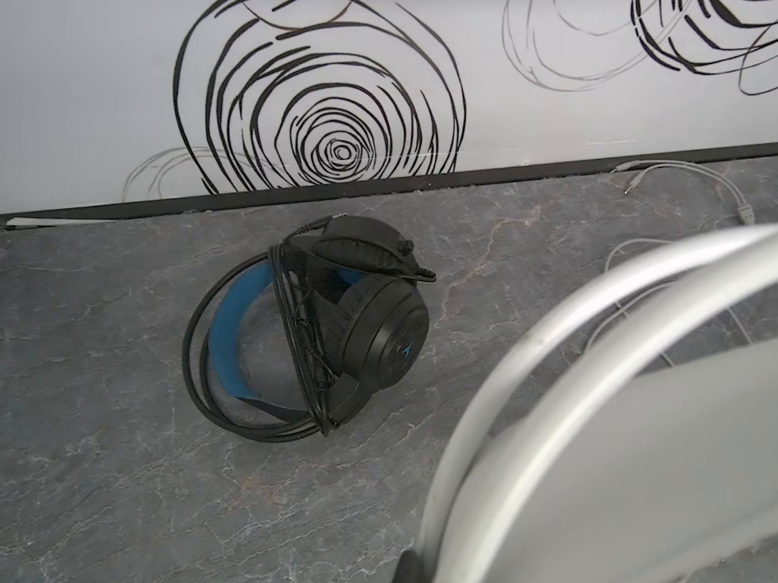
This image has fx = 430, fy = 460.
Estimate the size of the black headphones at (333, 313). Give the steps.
Actual span ~ 23.8 cm
Edges: (200, 409), (413, 256)
Span in the image = sqrt((413 - 200)**2 + (409 - 256)**2) = 262 px
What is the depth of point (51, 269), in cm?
43.7
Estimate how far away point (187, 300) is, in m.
0.438
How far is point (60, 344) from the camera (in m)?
0.407
